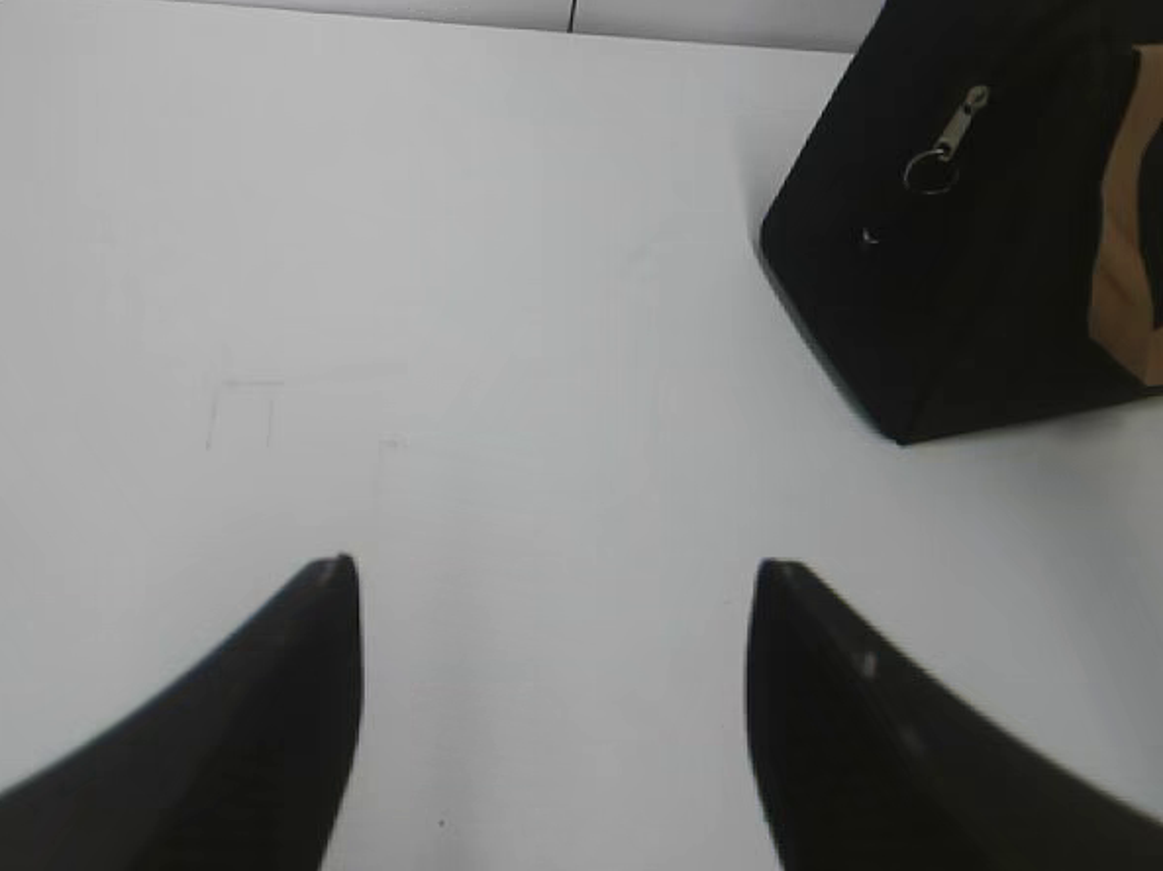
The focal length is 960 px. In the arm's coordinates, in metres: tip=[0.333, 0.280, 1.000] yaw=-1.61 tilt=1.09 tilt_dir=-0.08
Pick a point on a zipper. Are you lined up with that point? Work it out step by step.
Zipper: at (948, 144)
Going straight down, the gripper lands: below the image
Offset right in the image: about 0.169 m
Offset up in the image: about 0.276 m
Image right, in the arm's axes = (cos(yaw), sin(yaw)) = (cos(-1.61), sin(-1.61)) = (-0.039, -0.999)
Image up, in the arm's axes = (-sin(yaw), cos(yaw)) = (0.999, -0.039)
Move = offset right * image right + offset up * image up = 0.169 * (-0.039, -0.999) + 0.276 * (0.999, -0.039) = (0.269, -0.180) m
New position = tip + move = (0.333, 0.280) + (0.269, -0.180) = (0.602, 0.100) m
Length of the move = sqrt(0.269^2 + (-0.180)^2) = 0.324 m
Lined up (within 0.02 m)? 0.324 >= 0.02, so no
